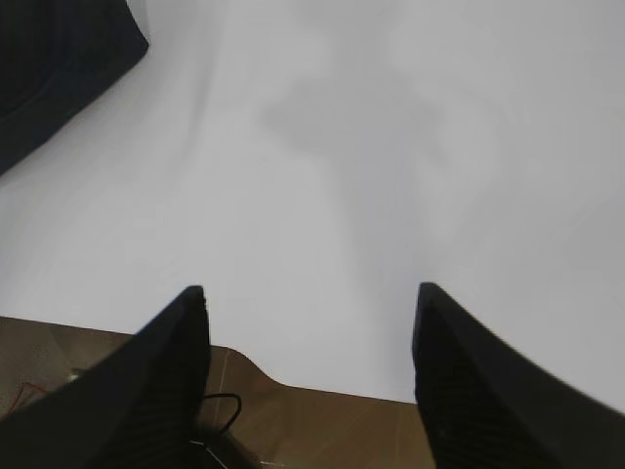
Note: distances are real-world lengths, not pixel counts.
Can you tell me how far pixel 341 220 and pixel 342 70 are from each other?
0.167 m

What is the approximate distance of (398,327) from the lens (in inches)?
17.51

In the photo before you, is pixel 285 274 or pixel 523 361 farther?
pixel 285 274

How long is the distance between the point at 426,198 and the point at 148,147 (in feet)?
0.928

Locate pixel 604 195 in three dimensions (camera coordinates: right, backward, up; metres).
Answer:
(0.295, -0.492, 0.021)

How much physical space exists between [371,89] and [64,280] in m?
0.356

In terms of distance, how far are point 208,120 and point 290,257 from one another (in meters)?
0.166

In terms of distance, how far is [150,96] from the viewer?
0.497 metres

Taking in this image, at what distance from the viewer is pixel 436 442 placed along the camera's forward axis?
103 mm

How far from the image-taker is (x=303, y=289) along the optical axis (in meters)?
0.450

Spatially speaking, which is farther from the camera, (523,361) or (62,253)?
(62,253)

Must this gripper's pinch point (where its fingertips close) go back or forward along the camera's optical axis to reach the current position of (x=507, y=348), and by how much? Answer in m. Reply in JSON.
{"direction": "back", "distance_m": 0.033}

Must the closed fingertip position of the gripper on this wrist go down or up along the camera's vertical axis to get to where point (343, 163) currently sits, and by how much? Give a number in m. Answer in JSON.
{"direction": "up", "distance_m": 0.080}

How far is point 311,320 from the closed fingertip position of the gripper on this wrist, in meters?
0.329

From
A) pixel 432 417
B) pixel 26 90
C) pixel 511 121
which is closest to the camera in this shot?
pixel 432 417

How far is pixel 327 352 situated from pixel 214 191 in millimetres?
189

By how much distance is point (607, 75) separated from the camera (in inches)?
20.97

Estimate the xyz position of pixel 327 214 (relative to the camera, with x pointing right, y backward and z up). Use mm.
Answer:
(13, -472, 2)

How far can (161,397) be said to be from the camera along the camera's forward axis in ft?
0.275

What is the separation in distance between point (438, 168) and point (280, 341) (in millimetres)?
234

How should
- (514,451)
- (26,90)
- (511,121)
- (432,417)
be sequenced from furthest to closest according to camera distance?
(511,121), (26,90), (432,417), (514,451)

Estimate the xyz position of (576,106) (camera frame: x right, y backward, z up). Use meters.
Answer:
(0.282, -0.520, 0.118)

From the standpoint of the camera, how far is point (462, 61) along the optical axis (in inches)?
20.81

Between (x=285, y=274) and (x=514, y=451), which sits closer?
(x=514, y=451)

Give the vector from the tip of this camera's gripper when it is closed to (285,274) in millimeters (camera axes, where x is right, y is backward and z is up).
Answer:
(-26, -332, -29)

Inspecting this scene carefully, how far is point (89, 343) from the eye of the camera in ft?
3.878

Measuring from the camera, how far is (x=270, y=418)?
121.4 cm
